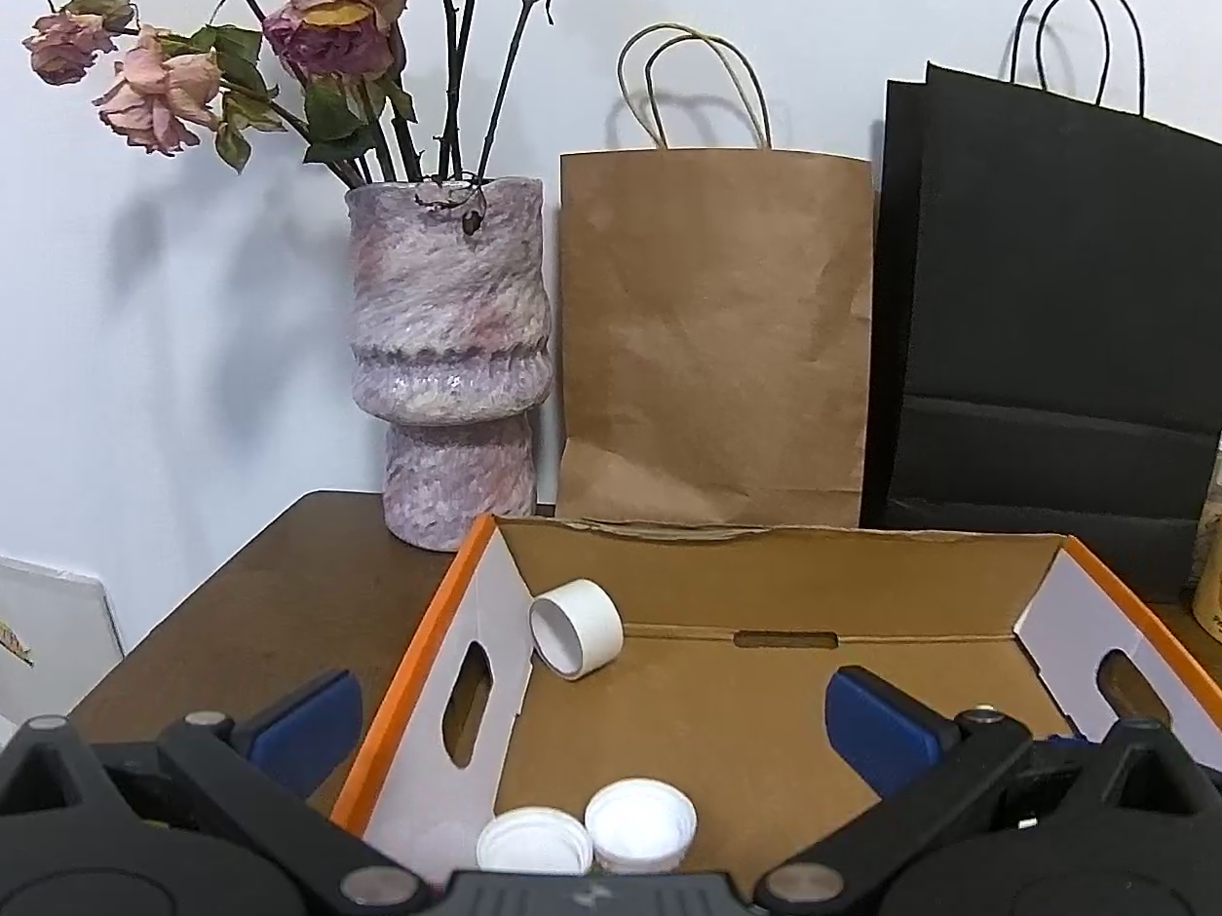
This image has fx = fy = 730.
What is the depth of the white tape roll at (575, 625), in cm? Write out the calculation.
Actual size ~ 4.3 cm
Opposite edges: (555, 587), (596, 668)
Size in pixels = sqrt((596 - 555)**2 + (668 - 587)**2) = 91 px
Distance from the camera = focal length * actual size / size in pixels = 730 * 4.3 / 91 = 34.5 cm
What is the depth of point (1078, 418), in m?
0.382
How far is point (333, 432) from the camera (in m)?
0.589
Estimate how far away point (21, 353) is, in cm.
60.9
